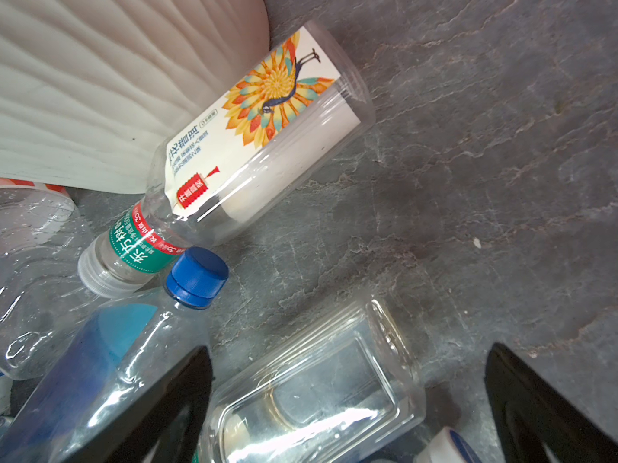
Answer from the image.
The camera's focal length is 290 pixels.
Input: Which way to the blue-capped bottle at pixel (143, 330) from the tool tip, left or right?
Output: Left.
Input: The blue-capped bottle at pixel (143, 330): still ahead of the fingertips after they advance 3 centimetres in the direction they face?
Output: Yes.
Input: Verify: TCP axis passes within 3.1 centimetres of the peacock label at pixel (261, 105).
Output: No.
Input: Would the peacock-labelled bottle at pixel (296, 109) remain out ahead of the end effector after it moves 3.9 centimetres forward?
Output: Yes.
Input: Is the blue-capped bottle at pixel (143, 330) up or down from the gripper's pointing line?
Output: Down.
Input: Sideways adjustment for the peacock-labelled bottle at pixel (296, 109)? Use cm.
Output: Left: 2.3 centimetres.
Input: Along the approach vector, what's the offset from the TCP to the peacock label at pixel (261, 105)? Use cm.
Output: About 9.6 centimetres.
